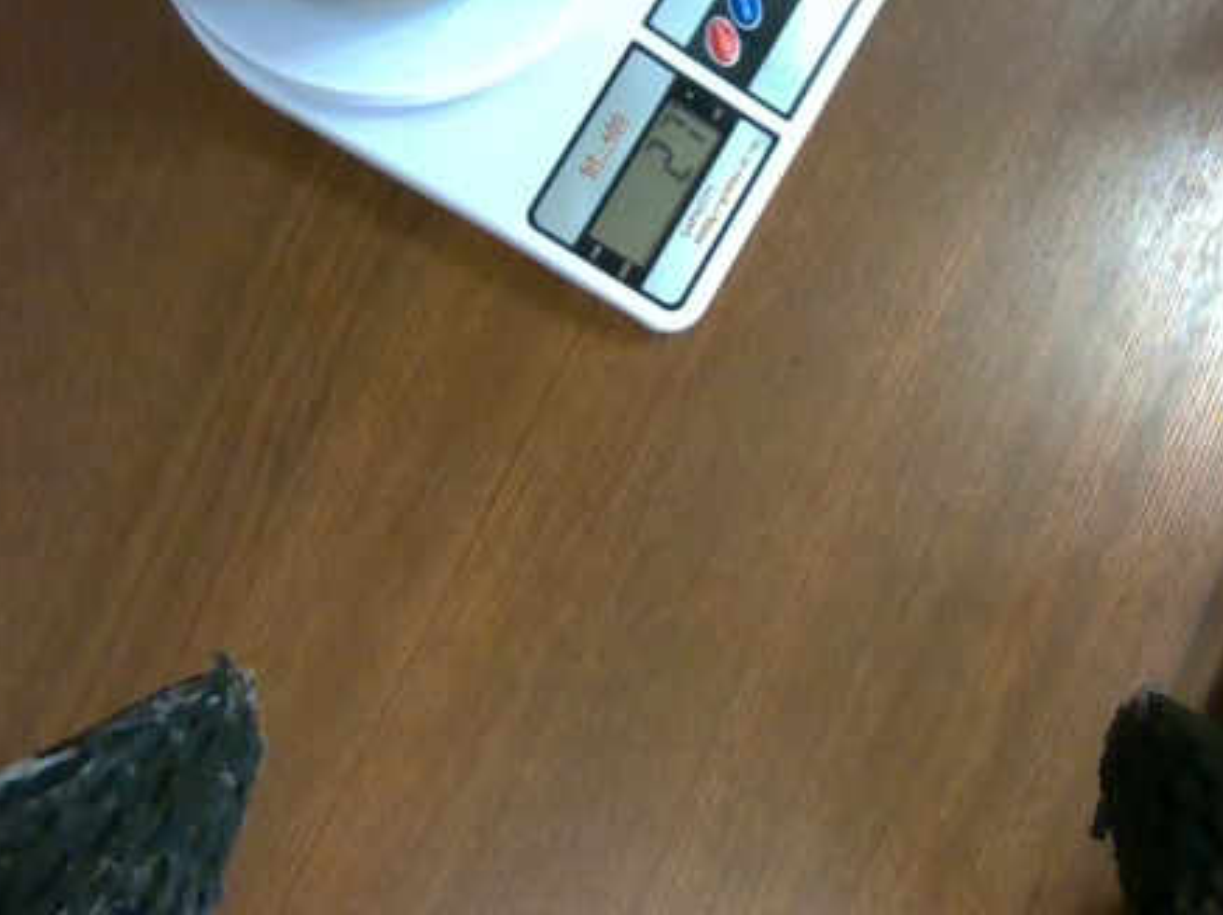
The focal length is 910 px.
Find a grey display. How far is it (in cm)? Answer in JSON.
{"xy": [678, 146], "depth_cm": 28.8}
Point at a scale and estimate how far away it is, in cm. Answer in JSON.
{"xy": [577, 71], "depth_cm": 28.2}
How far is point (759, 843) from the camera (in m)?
0.294
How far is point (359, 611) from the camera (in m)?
0.288
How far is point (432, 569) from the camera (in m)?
0.291
